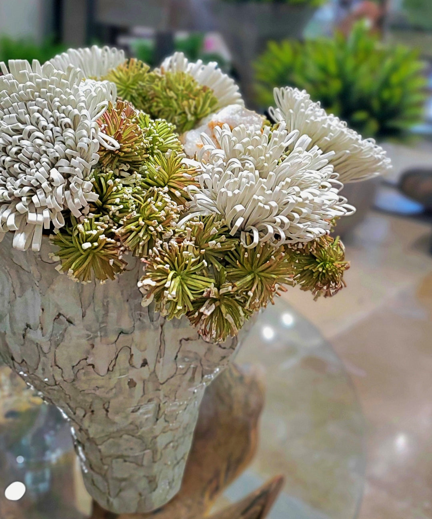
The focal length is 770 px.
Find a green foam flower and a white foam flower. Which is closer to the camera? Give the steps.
Green foam flower: pixel (177, 99), depth ≈ 64.2 cm
White foam flower: pixel (267, 186), depth ≈ 51.0 cm
Compare the depths: 51.0 < 64.2
Closer to the camera: white foam flower
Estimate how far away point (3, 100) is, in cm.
51.0
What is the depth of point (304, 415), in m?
0.924
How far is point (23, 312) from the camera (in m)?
0.560
